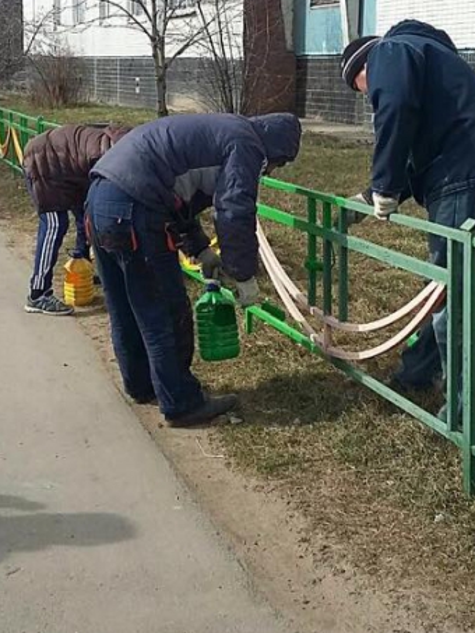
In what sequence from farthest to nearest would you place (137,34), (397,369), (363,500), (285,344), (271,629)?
(137,34) > (285,344) > (397,369) > (363,500) > (271,629)

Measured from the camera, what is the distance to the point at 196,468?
4.43 m

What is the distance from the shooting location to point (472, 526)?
3650 millimetres

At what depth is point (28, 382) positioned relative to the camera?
18.4 feet

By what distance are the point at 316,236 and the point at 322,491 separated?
1.53 m

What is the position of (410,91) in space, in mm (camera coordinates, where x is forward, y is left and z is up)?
(4123, -680, 886)

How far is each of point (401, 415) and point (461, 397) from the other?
0.81 m

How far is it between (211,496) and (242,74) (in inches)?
700

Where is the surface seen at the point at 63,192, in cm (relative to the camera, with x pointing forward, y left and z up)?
(606, 100, 72)

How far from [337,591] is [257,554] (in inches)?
14.9

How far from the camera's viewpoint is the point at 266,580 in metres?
3.48

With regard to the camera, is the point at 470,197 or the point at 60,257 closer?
the point at 470,197

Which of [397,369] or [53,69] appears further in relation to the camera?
[53,69]

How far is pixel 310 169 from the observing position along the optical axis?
1289cm

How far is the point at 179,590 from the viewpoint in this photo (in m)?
3.39

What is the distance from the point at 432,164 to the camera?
4.40 m

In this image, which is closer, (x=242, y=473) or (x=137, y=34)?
(x=242, y=473)

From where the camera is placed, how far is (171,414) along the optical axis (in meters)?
4.87

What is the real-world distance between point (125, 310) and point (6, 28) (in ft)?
97.9

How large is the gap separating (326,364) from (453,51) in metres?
1.88

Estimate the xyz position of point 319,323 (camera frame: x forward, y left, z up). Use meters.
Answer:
(5.28, -0.41, -0.03)

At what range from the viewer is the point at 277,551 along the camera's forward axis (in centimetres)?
369

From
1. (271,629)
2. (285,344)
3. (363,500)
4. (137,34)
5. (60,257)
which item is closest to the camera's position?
(271,629)
